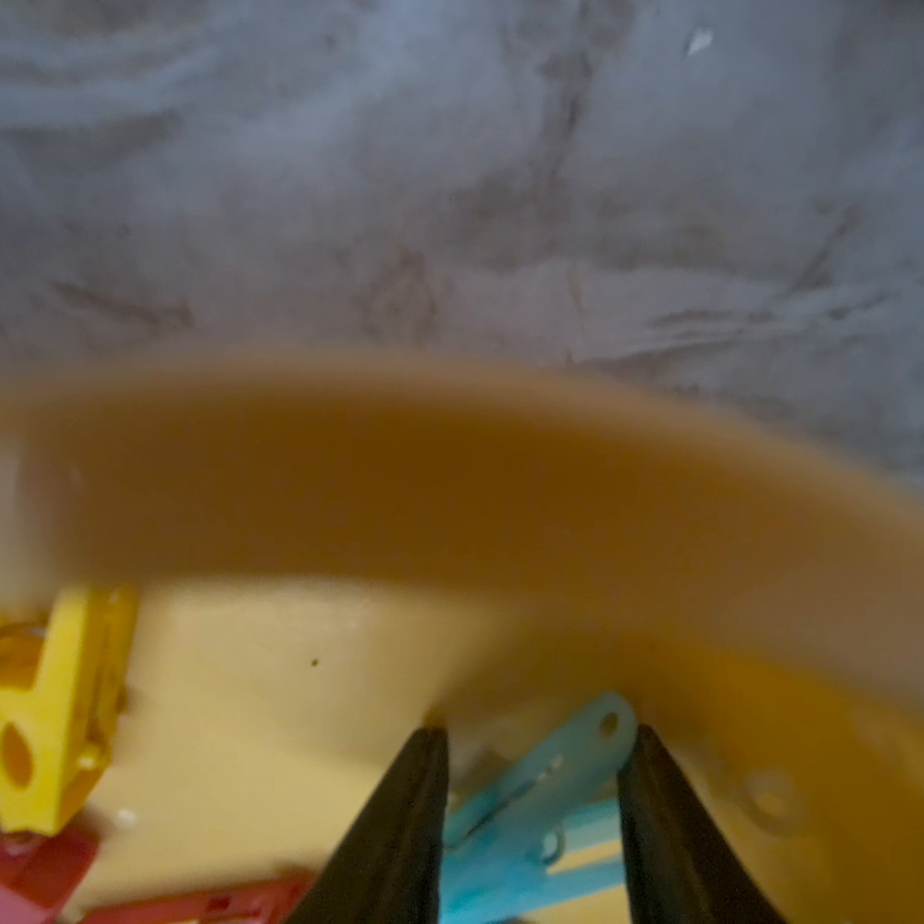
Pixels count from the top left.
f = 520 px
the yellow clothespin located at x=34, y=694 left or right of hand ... Left.
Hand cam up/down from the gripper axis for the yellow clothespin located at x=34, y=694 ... Up.
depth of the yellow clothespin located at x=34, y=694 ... 7.7 centimeters.
